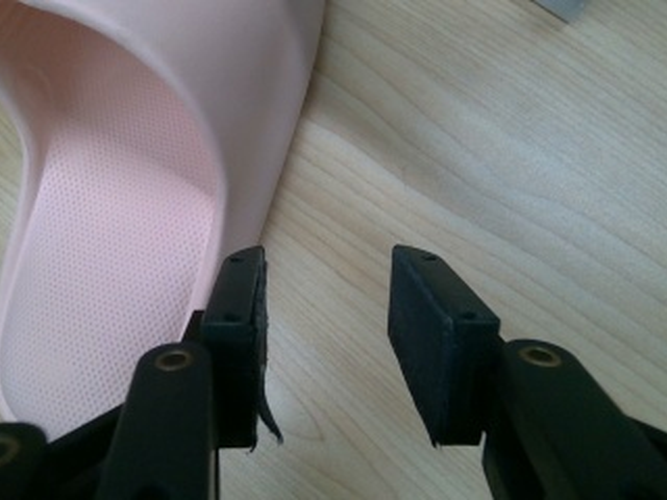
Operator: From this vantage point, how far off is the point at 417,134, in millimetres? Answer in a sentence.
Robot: The point at 417,134 has a depth from the camera of 183 mm.
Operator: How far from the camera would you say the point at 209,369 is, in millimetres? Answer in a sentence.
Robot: The z-distance from the camera to the point at 209,369 is 67 mm.
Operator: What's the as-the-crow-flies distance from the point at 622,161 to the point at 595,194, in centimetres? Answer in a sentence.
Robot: From the point at 622,161 to the point at 595,194 it is 1.6 cm.
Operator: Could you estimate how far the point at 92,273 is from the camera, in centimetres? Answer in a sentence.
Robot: The camera is separated from the point at 92,273 by 15.5 cm.
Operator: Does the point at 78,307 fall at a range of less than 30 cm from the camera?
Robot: Yes
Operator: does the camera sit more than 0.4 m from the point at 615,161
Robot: No
